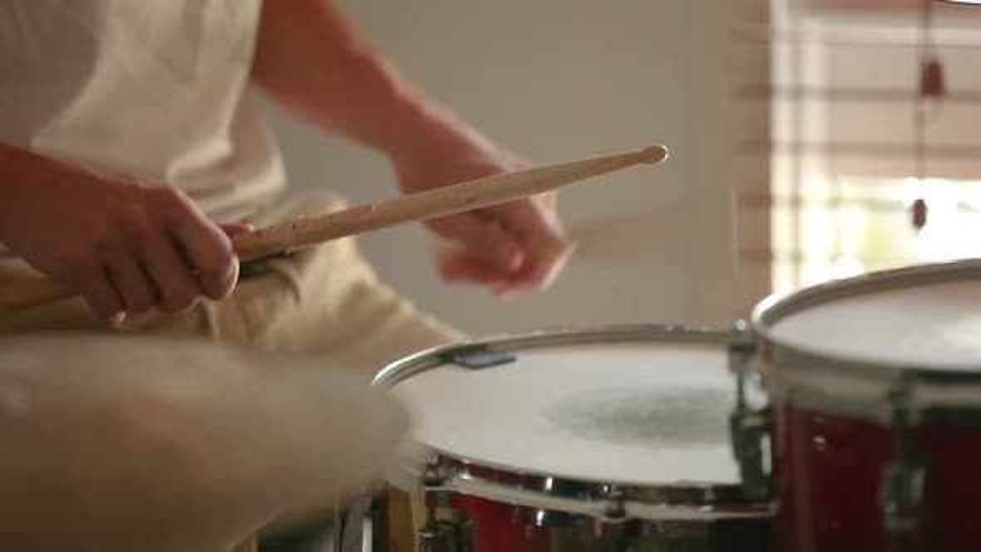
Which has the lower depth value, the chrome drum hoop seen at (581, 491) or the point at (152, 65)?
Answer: chrome drum hoop seen at (581, 491)
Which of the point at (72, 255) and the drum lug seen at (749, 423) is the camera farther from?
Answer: point at (72, 255)
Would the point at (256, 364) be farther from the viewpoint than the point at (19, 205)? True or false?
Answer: False.
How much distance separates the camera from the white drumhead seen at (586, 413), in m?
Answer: 1.75
